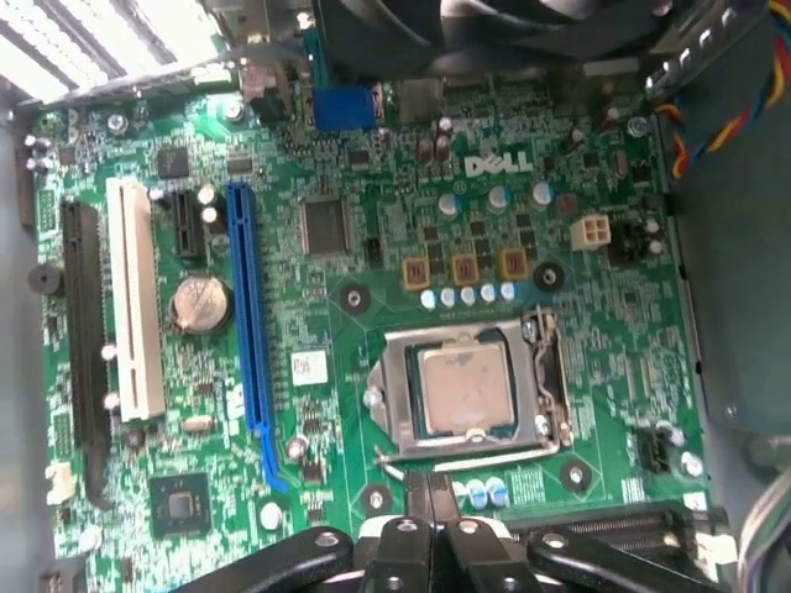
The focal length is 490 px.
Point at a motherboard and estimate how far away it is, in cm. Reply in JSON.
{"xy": [294, 315], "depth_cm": 18.4}
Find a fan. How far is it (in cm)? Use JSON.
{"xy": [377, 40], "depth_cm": 12.6}
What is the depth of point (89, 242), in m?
0.178
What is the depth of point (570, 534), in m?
0.102
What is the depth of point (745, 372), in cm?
16.8
